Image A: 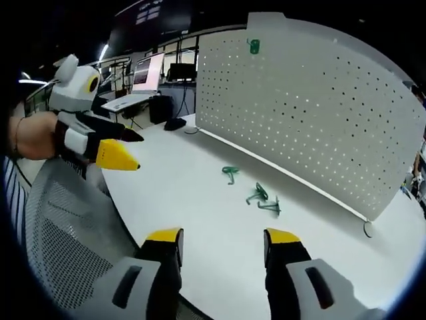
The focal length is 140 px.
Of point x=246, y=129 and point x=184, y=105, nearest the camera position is point x=246, y=129.
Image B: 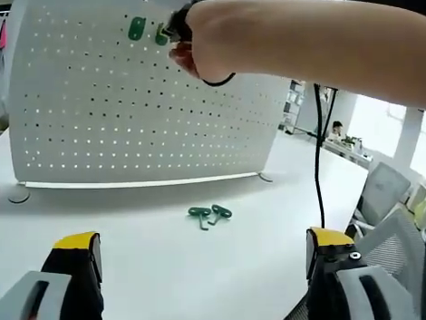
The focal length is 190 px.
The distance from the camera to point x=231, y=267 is 266 millimeters.
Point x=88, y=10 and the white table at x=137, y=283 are 413 millimeters apart.
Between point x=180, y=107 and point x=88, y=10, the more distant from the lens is point x=180, y=107.
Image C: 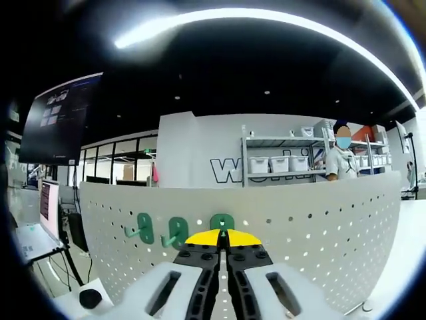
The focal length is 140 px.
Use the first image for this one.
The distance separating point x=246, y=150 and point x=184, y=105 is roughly 2109 millimeters.
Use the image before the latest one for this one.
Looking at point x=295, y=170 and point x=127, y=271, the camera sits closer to point x=127, y=271.
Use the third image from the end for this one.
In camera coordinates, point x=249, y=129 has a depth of 391 millimeters.
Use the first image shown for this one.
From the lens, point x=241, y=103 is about 370 millimeters away.
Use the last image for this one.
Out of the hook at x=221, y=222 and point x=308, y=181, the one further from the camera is point x=308, y=181.
